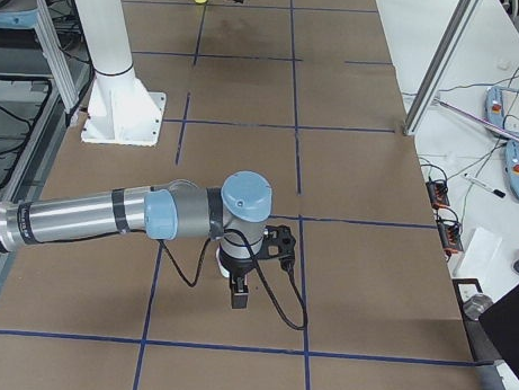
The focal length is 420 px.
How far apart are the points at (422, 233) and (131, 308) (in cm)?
85.1
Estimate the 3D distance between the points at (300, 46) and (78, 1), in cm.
98.9
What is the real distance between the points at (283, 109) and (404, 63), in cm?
74.9
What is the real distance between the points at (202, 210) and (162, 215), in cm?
5.9
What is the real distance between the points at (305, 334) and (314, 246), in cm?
26.6
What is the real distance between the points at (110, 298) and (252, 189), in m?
0.64
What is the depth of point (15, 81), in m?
2.83
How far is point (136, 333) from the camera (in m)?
1.04
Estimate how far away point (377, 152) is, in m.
1.40
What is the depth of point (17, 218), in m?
0.72
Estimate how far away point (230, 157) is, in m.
1.38
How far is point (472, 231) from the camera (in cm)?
133.3
